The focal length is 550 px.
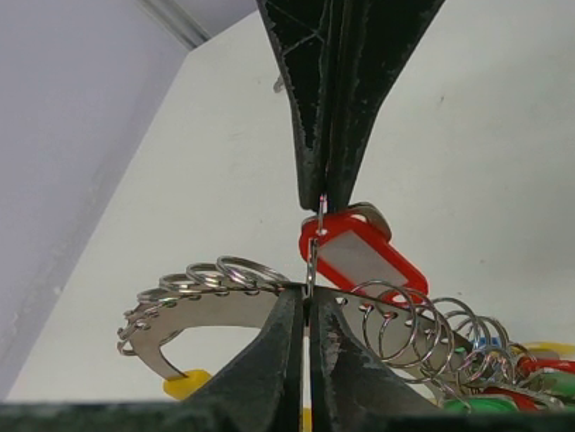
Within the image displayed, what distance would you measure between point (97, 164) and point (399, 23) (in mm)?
716

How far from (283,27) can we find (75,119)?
711 millimetres

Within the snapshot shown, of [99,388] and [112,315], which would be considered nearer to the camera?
[99,388]

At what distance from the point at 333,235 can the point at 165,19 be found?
81.5 cm

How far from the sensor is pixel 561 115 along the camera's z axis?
0.985ft

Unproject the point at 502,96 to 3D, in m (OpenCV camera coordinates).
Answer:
(0.136, -0.075, 0.341)

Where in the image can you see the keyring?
(212, 307)

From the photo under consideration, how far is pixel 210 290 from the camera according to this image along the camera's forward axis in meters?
0.144

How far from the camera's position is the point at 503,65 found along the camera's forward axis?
1.169 feet

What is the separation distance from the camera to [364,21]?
0.093 meters

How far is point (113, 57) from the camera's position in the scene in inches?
31.54

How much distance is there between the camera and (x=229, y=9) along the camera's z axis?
0.845 metres

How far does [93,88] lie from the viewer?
0.770 metres

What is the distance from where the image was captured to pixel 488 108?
34.4cm

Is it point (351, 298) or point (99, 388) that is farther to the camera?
point (99, 388)

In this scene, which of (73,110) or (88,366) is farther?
(73,110)

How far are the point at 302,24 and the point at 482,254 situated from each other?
221 millimetres

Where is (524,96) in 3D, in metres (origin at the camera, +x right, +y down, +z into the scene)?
(0.145, -0.072, 0.328)
